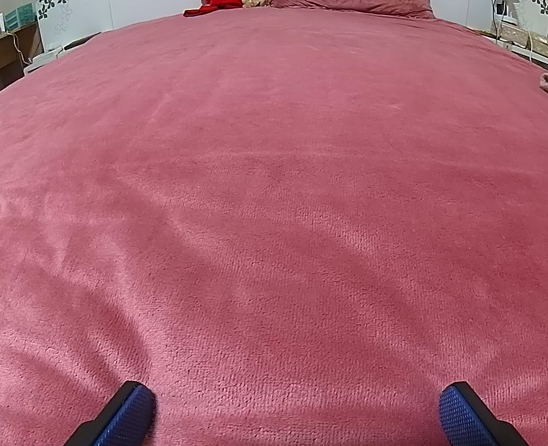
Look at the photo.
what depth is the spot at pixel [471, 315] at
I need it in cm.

Roughly 10.3 cm.

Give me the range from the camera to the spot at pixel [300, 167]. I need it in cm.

Roughly 17.7 cm.

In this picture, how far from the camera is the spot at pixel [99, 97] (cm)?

Roughly 32.8 cm.

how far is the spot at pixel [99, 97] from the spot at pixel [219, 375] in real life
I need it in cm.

Roughly 34.9 cm.

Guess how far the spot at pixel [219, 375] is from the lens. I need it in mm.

Roughly 93 mm.

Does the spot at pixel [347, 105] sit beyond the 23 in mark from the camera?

No.

